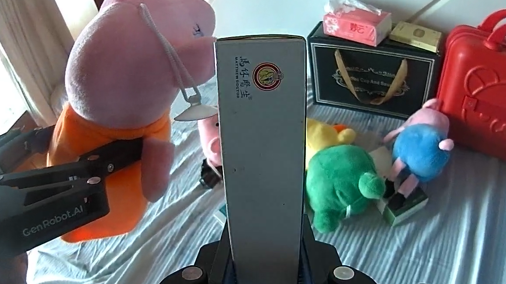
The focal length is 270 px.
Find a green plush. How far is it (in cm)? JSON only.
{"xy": [342, 181], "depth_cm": 38.4}
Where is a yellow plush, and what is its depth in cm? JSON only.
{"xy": [320, 135], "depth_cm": 44.3}
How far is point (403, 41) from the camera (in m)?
0.452
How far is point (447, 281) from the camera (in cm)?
31.4
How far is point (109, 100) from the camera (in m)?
0.119
